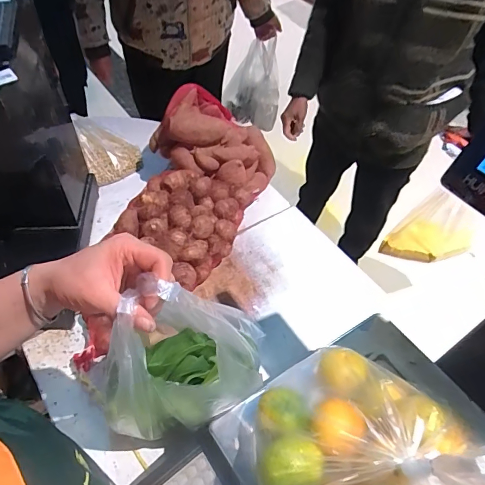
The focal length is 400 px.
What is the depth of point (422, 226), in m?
1.168
